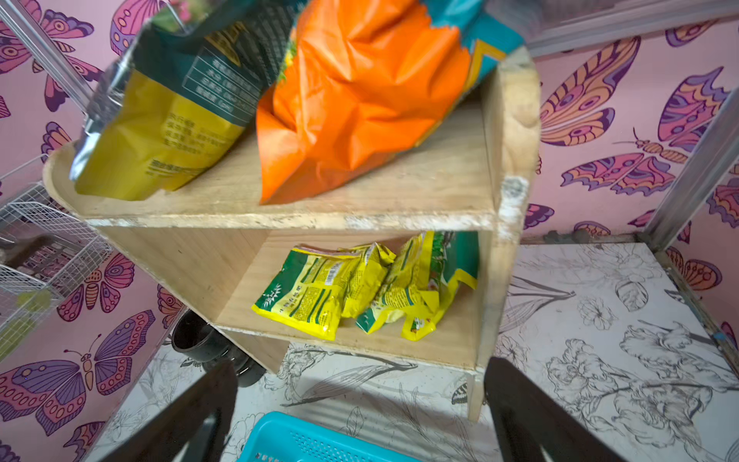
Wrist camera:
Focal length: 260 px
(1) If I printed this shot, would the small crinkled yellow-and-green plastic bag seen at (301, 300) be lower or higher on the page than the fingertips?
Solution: higher
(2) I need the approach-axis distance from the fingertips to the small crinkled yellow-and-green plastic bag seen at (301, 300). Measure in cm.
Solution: 21.7 centimetres
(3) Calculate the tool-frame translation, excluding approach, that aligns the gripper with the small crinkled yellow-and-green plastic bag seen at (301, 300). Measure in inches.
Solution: 3.5 inches to the left, 6.3 inches down
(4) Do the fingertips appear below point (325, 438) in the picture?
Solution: no
